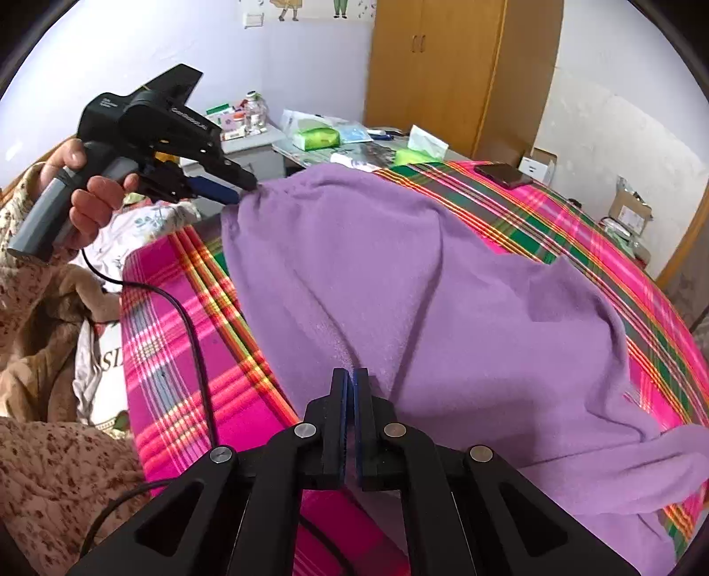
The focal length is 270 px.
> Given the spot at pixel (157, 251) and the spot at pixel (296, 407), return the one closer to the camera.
The spot at pixel (296, 407)
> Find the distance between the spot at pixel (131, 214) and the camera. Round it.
23in
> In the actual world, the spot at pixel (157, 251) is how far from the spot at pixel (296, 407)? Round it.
9in
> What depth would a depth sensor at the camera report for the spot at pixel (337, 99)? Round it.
49in
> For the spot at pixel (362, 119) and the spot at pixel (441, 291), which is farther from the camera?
The spot at pixel (362, 119)
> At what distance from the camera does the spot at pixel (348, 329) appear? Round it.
6in
